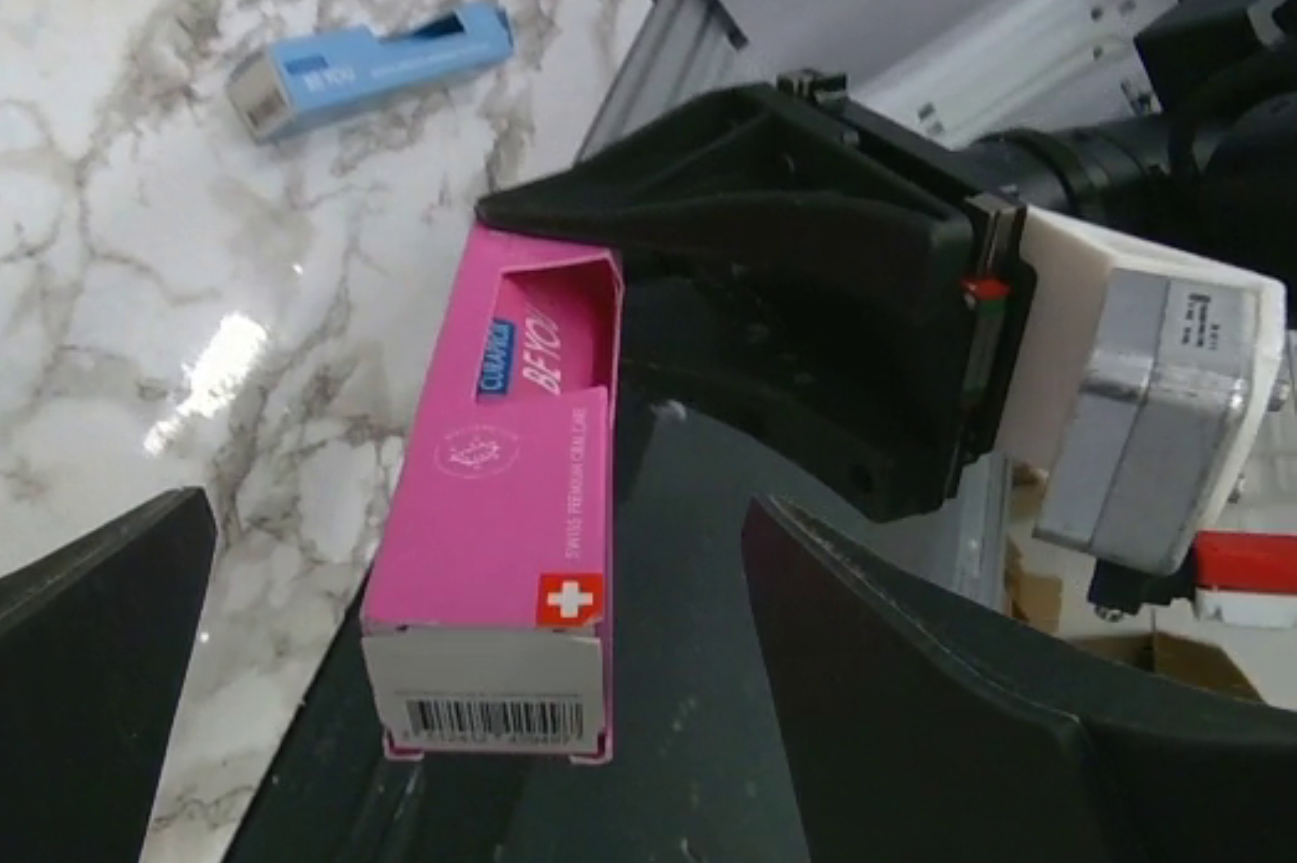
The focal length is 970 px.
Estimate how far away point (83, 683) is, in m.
0.11
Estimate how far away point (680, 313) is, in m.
0.27
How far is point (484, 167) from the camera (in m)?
0.55
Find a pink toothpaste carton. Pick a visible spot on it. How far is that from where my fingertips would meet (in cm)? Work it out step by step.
Where the fingertips would meet: at (468, 513), depth ~ 14.9 cm
Pink toothpaste carton: at (509, 504), depth ~ 16.0 cm
Forward = object depth - fingertip depth = 16.0 - 14.9 = 1.1 cm
Right of the fingertips ~ 0.6 cm
Down from the fingertips ~ 0.0 cm
Distance = sqrt(forward**2 + right**2 + down**2) = sqrt(1.1**2 + 0.6**2 + 0.0**2) = 1.3 cm
